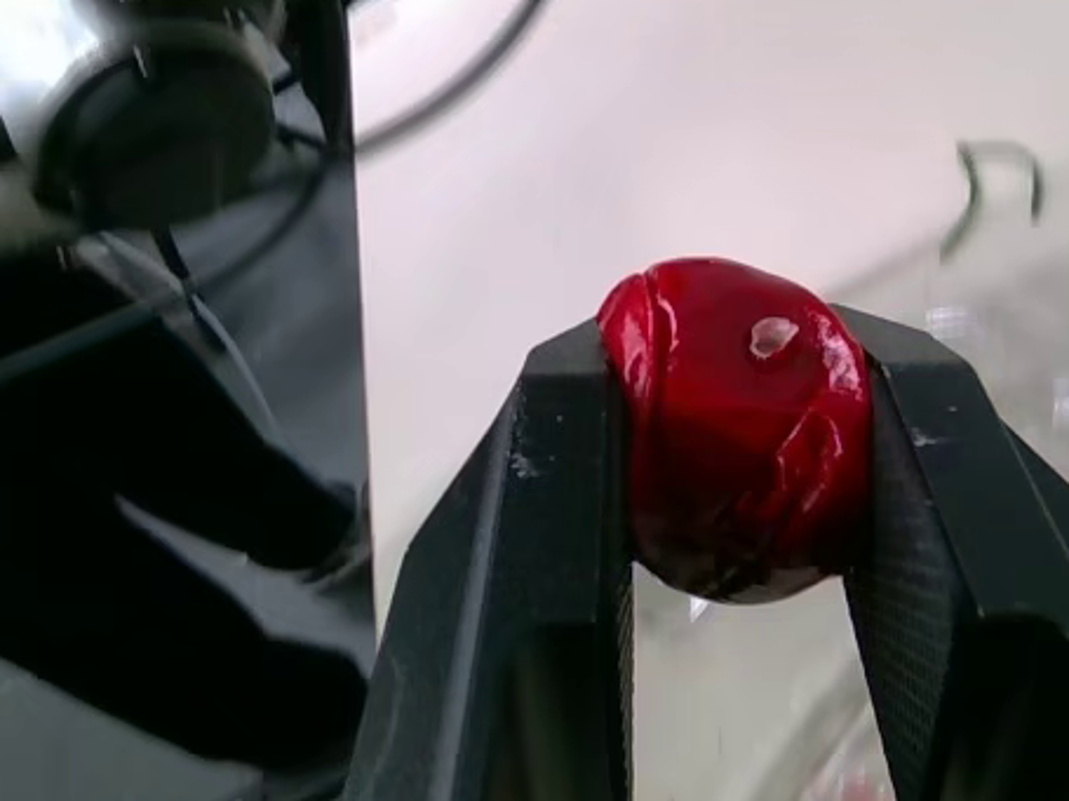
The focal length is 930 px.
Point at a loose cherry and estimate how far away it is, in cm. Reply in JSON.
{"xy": [734, 419], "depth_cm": 7.2}
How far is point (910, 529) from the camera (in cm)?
6.5
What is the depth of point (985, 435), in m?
0.068
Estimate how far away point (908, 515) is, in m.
0.065
